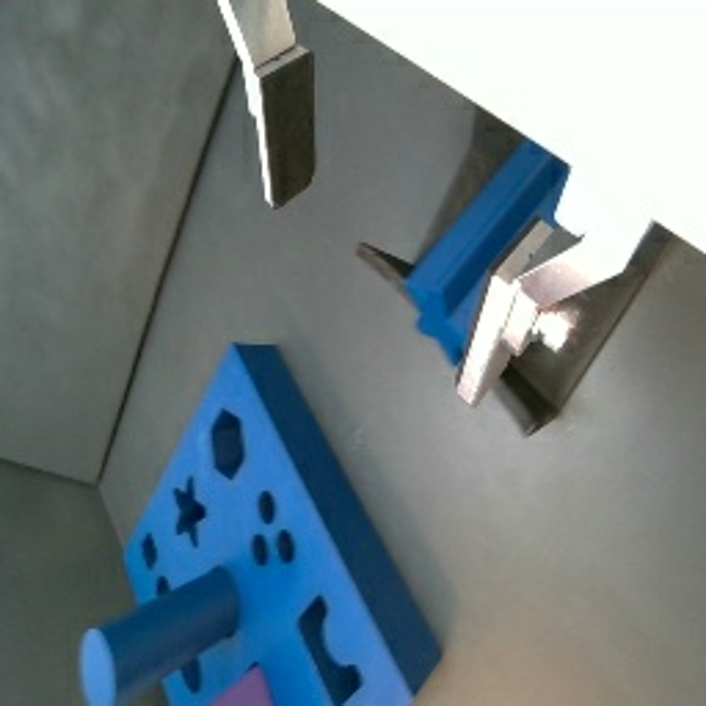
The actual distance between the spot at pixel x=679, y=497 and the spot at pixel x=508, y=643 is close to 0.119 metres.
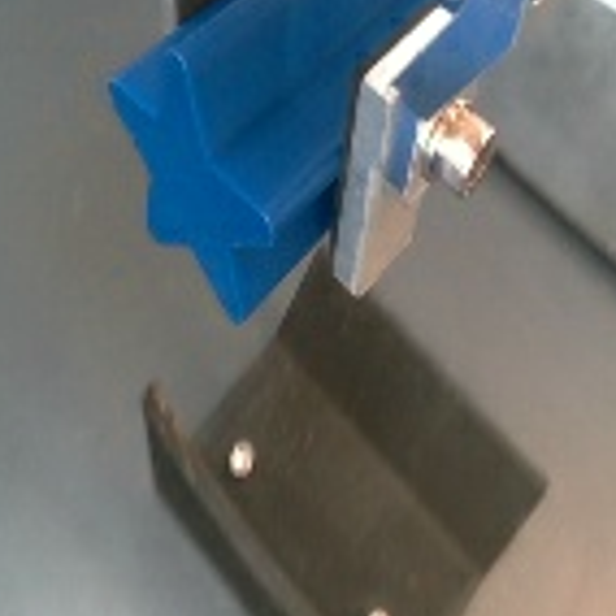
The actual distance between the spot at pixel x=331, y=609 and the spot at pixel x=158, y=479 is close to 0.081 metres.
